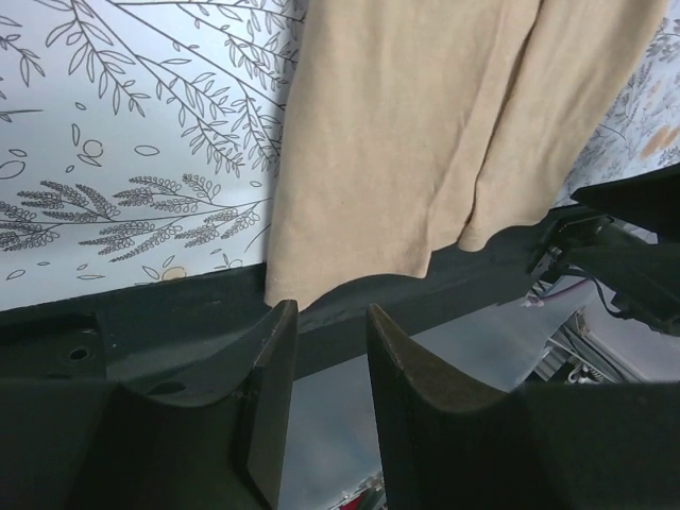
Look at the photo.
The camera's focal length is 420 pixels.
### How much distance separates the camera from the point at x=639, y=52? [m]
~0.249m.

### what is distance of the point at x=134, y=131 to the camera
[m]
~0.136m.

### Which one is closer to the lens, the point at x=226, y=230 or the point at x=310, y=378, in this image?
The point at x=226, y=230.

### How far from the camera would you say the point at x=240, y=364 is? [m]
~0.086m.

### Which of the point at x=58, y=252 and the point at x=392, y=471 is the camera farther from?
The point at x=58, y=252.

